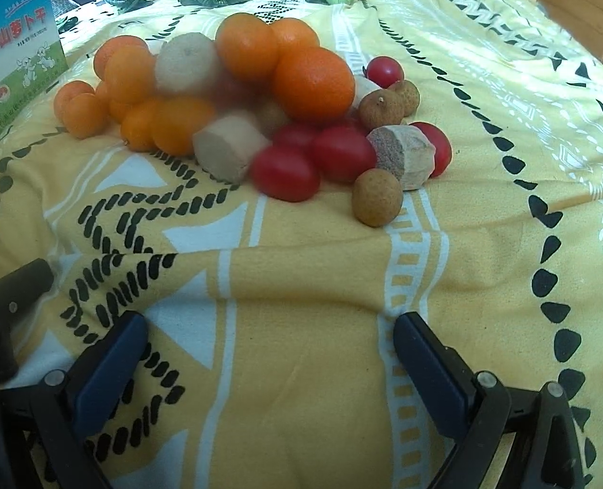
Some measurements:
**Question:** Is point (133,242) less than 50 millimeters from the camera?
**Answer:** No

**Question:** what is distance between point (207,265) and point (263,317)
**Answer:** About 26 millimeters

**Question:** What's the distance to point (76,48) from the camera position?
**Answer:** About 273 millimeters

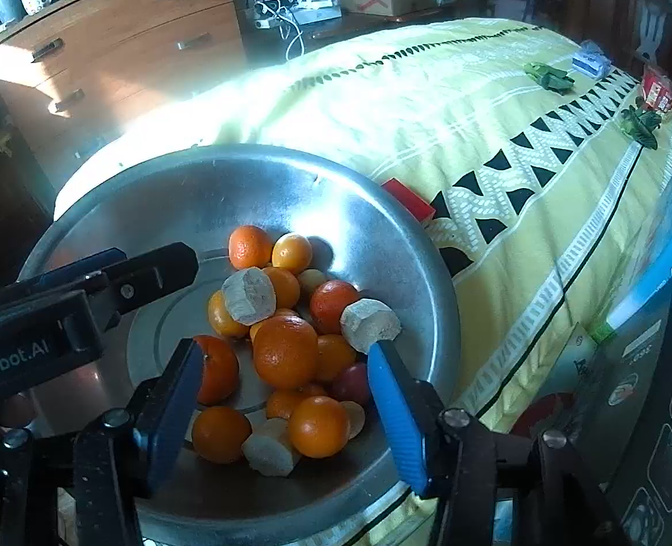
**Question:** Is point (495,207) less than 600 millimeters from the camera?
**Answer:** Yes

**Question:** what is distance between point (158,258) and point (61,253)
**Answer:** About 153 millimeters

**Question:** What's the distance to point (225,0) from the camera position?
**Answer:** About 835 millimeters

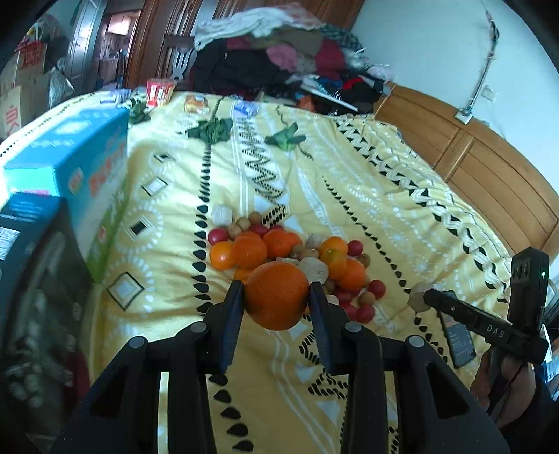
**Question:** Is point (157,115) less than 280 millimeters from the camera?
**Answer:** No

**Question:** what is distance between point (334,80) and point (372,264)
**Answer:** About 1418 millimeters

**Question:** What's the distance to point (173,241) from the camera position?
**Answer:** About 255 millimeters

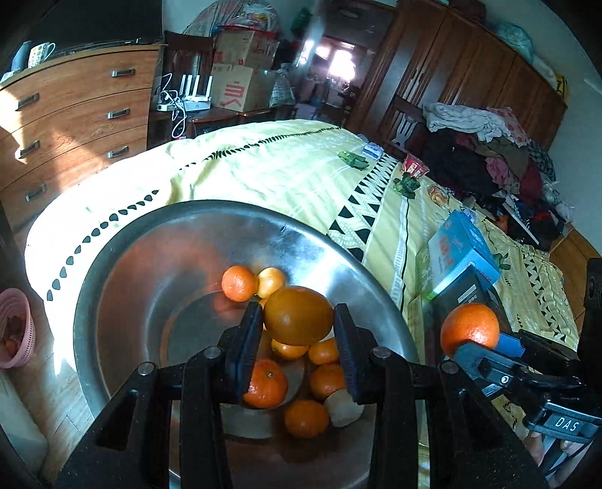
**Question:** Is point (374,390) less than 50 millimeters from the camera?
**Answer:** No

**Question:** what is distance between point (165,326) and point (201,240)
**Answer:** About 92 millimeters

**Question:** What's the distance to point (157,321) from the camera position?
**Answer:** About 169 millimeters

